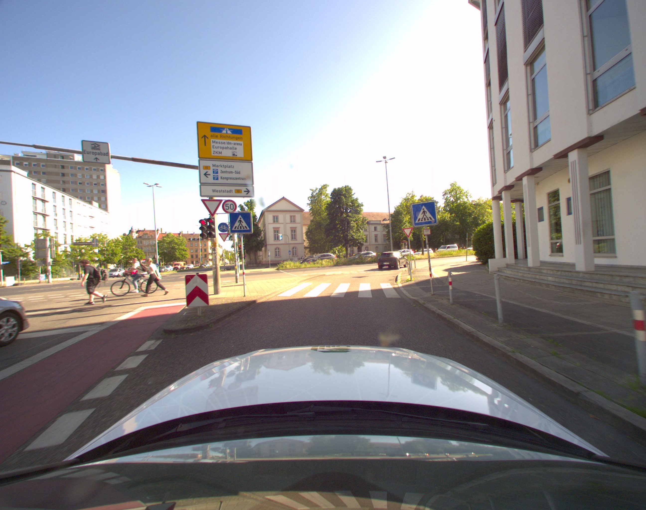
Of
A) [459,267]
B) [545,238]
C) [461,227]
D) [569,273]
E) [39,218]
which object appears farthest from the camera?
[461,227]

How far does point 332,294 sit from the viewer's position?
30.2 feet

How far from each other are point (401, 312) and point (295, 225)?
53.4 meters

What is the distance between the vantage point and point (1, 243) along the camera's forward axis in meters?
36.2

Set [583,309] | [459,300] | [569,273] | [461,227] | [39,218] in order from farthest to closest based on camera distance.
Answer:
1. [461,227]
2. [39,218]
3. [569,273]
4. [459,300]
5. [583,309]

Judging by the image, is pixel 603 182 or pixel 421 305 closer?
pixel 421 305

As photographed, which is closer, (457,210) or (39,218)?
(39,218)

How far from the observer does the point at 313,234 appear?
68.6 m

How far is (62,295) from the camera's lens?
13.0 metres

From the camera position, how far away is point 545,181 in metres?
10.6

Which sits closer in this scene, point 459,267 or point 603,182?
point 603,182

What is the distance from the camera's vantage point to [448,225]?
207 feet

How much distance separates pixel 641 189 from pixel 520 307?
5.09 meters

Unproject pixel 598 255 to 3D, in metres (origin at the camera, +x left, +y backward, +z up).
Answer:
(-8.89, -7.94, -0.07)

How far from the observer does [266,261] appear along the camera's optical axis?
5910 centimetres

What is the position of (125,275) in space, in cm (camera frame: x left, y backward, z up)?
(928, -1111, -101)

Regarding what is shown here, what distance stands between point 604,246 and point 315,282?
37.1 ft

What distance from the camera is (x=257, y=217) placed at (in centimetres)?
5595

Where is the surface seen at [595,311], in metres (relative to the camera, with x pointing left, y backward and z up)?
(-5.30, -4.78, -1.13)

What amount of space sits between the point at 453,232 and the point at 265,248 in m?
56.0

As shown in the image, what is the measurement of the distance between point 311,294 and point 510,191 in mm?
11748

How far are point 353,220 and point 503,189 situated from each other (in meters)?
39.1

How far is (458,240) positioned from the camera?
7752 centimetres
